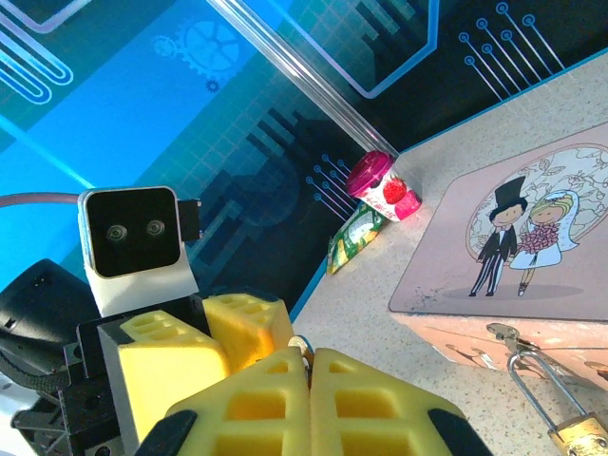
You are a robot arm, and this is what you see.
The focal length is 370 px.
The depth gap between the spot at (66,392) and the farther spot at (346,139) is seventy-eight centimetres.
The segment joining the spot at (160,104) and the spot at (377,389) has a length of eighty-one centimetres.
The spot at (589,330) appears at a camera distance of nineteen centimetres.
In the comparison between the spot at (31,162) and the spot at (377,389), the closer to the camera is the spot at (377,389).
